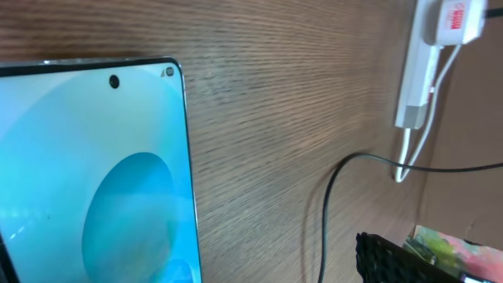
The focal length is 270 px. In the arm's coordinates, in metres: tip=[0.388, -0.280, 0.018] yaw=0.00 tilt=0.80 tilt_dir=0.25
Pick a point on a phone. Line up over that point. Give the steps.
Phone: at (85, 214)
Where the gripper would land: (185, 213)
Gap right in the image ~ -0.039 m
Gap up in the image ~ 0.017 m
Image right, in the arm's axes = (cos(yaw), sin(yaw)) = (cos(0.00), sin(0.00)) = (1.000, 0.000)
Image up, in the arm's axes = (-sin(yaw), cos(yaw)) = (0.000, 1.000)
Move = gap right * image right + gap up * image up = -0.039 * (1.000, 0.000) + 0.017 * (0.000, 1.000) = (-0.039, 0.017) m
New position = tip + move = (0.388, -0.280) + (-0.039, 0.017) = (0.349, -0.263) m
Length of the move = sqrt((-0.039)**2 + 0.017**2) = 0.043 m
Lined up already (within 0.02 m)? 0.043 >= 0.02, so no
